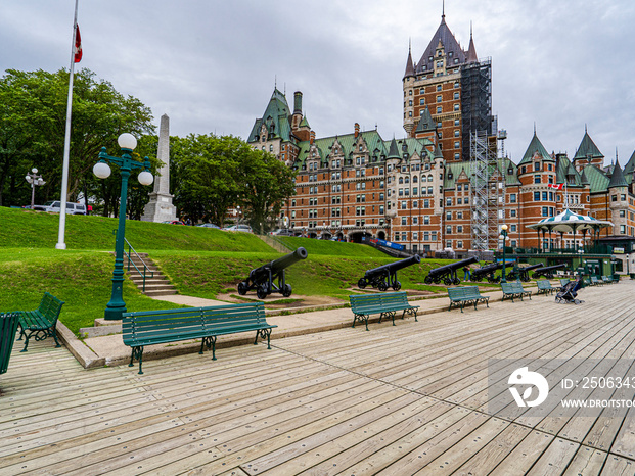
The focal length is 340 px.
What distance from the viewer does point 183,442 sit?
3509 mm

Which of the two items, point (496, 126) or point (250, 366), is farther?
point (496, 126)

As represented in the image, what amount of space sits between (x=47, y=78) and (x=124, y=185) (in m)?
32.4

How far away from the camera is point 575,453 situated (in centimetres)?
333

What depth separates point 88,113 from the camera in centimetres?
2833

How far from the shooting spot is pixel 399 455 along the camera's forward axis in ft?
10.8

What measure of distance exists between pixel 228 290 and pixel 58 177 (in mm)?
32940

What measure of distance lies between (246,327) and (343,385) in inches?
106

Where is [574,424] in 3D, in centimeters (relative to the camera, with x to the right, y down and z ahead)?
(302, 219, 389)

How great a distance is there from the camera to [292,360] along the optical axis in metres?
6.30

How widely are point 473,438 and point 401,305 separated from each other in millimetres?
6672

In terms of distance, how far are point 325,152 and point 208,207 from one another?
3476 cm

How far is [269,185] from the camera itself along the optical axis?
4863 cm

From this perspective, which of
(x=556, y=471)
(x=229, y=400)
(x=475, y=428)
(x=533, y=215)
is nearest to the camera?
(x=556, y=471)

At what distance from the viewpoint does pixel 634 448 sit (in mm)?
3373

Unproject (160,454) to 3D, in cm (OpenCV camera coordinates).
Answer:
(-151, 208, 330)

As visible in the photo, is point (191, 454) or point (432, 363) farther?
point (432, 363)

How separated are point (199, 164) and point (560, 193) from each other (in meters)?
61.1

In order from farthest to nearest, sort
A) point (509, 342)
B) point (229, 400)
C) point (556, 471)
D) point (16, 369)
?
1. point (509, 342)
2. point (16, 369)
3. point (229, 400)
4. point (556, 471)

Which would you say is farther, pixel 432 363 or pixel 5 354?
pixel 432 363

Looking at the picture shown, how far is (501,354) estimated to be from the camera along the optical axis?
6779mm

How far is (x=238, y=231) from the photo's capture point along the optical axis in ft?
122

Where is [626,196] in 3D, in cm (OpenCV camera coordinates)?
(5578, -749, 5951)
